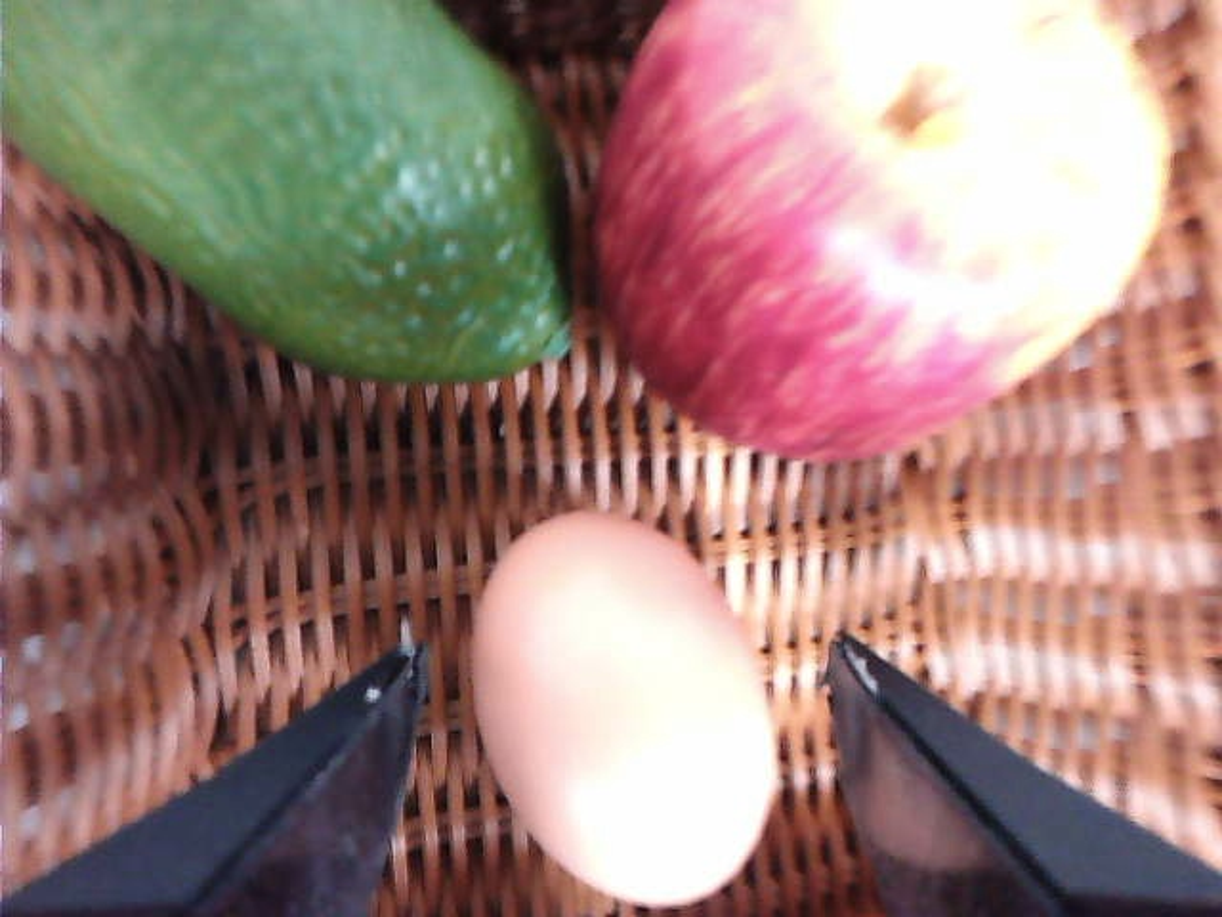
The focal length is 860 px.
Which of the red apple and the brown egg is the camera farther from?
brown egg
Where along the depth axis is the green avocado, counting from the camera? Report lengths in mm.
101
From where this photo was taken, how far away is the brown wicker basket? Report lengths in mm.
142
